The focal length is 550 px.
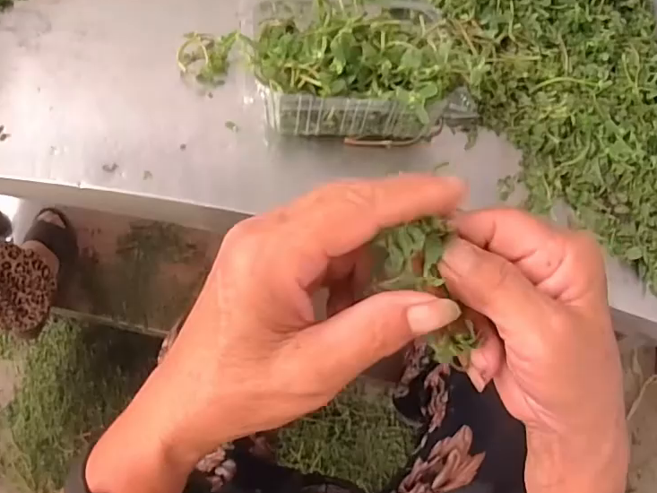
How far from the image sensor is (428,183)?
0.638 ft

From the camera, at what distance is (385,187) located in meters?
0.191

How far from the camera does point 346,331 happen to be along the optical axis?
19.2cm

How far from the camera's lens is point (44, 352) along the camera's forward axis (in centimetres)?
96.7

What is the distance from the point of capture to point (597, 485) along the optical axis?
22.5 centimetres

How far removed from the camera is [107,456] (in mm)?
207

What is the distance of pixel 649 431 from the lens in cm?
102.2

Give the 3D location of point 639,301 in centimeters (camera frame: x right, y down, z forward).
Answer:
(21.5, 2.8, 33.7)

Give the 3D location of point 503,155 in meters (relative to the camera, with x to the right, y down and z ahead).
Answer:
(0.118, -0.065, 0.359)

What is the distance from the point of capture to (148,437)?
0.196 m

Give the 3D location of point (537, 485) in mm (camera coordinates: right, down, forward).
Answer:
(111, 117, 250)

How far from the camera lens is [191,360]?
0.624 ft

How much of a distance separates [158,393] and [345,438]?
2.705 ft

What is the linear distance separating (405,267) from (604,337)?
8.9 cm
